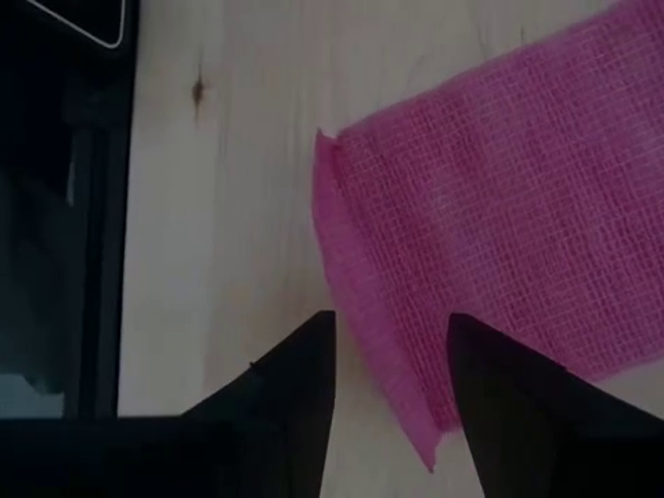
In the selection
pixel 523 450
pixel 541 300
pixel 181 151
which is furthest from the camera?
pixel 181 151

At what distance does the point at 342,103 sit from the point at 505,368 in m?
0.098

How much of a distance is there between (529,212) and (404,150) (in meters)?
0.041

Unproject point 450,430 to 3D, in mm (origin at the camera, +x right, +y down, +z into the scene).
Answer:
(36, 55, 132)

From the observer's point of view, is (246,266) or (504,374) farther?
(246,266)

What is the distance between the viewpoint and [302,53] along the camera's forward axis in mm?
144

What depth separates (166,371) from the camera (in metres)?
0.151

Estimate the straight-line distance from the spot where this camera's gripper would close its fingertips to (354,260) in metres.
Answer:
0.034

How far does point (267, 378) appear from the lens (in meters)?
0.070

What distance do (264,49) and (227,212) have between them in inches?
2.13

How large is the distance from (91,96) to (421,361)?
139mm

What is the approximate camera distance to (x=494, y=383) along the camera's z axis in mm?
76

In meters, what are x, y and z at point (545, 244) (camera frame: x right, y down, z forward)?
(0.062, -0.001, 0.128)

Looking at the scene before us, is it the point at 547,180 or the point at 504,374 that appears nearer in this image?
the point at 504,374

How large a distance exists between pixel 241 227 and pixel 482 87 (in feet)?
0.281

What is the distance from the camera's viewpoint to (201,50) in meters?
0.150

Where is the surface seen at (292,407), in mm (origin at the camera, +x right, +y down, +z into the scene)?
(-5, 22, 61)

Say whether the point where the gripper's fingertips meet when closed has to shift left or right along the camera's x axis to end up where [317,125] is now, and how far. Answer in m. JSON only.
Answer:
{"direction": "left", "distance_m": 0.020}

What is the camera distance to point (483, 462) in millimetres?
82

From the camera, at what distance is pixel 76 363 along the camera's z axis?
6.10 inches

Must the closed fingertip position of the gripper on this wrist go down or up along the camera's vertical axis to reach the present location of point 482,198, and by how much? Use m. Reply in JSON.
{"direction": "up", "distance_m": 0.034}

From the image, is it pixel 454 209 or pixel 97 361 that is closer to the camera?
pixel 454 209

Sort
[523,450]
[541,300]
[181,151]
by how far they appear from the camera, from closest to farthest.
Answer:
[523,450] < [541,300] < [181,151]

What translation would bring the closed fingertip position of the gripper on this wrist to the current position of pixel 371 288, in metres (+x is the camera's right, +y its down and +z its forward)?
(-0.003, -0.007, 0.028)

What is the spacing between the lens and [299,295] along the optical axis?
142 mm

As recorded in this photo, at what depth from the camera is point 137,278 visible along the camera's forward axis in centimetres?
15.3
